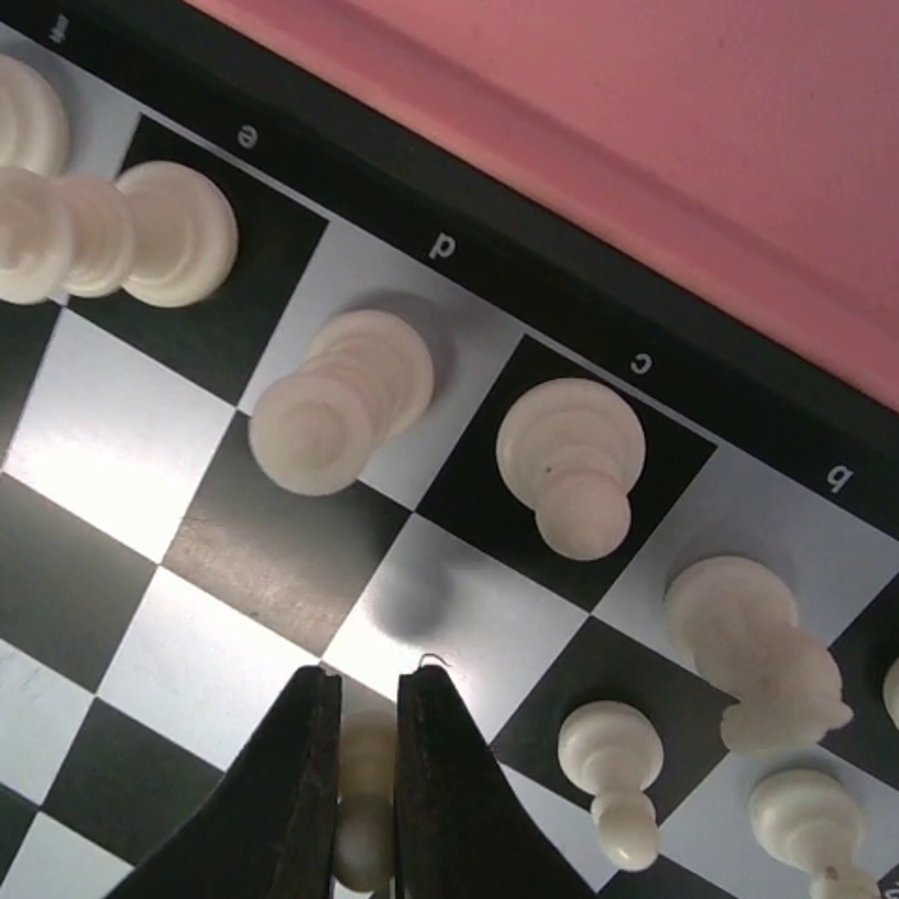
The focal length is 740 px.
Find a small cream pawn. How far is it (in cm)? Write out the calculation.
Location: (808, 823)
Opposite edges: (765, 848), (865, 828)
Span in pixels = √((865 − 765)² + (848 − 828)²) = 102 px
Real span ≈ 1.4 cm
Distance from the camera = focal length × real span ÷ span in pixels = 740 × 1.4 ÷ 102 = 10.2 cm
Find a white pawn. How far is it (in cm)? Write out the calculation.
Location: (609, 748)
Opposite edges: (610, 703), (610, 858)
Span in pixels = 858 − 703 = 155 px
Real span ≈ 2.3 cm
Distance from the camera = focal length × real span ÷ span in pixels = 740 × 2.3 ÷ 155 = 11.0 cm
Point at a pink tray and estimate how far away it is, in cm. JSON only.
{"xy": [766, 150], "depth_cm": 10.4}
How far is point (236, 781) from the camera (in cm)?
6.3
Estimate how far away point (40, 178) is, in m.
0.072
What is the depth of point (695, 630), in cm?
10.2
